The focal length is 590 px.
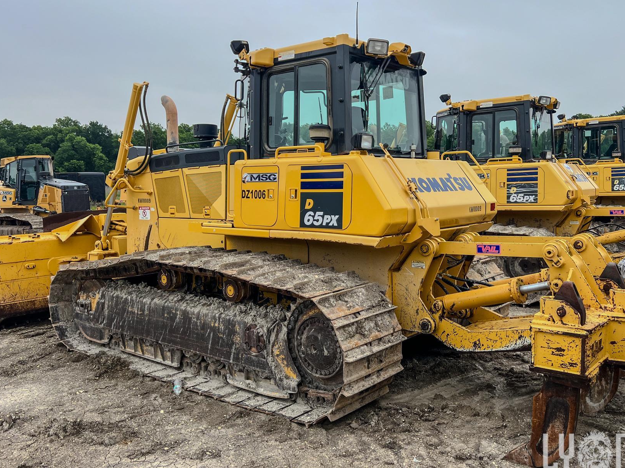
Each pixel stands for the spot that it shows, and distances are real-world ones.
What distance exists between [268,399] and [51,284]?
11.3ft

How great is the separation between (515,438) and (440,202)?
6.73ft

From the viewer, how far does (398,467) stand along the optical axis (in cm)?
401

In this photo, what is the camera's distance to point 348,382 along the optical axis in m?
4.35

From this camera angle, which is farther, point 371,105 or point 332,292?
point 371,105

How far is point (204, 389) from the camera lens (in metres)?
5.33

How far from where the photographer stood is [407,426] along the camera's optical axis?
4627 millimetres

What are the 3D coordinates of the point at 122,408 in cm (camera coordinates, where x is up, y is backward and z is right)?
(-152, -516, -165)

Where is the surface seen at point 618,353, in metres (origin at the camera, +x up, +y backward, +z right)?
(-0.82, -3.99, 2.10)

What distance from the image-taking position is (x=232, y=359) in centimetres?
531

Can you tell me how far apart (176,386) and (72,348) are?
75.0 inches

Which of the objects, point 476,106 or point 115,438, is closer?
point 115,438

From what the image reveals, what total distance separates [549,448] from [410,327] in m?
1.59

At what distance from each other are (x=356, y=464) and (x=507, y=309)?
3.60 meters

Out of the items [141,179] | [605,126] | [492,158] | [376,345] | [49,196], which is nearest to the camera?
[376,345]

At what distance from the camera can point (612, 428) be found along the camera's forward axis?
4.47 m

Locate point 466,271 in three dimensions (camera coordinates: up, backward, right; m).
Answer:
(-0.41, -6.35, 1.67)

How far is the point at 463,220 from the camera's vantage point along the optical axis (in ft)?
18.6

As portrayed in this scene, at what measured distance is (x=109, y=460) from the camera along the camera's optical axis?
4218 mm

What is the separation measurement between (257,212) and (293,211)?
0.46 metres

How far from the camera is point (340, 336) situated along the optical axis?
4.32m

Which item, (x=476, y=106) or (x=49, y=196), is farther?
(x=49, y=196)

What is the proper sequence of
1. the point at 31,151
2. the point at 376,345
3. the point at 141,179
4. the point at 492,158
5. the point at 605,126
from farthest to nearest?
1. the point at 31,151
2. the point at 605,126
3. the point at 492,158
4. the point at 141,179
5. the point at 376,345
